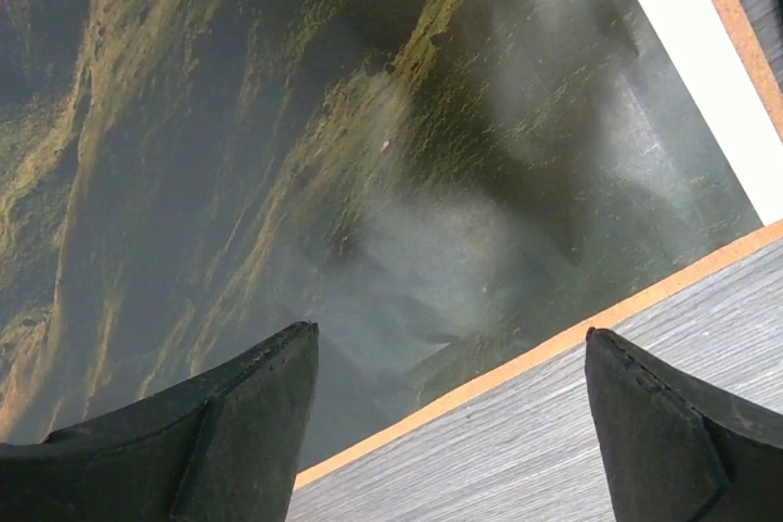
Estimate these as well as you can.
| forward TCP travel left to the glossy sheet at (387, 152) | 33 mm |
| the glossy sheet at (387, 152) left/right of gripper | Left |
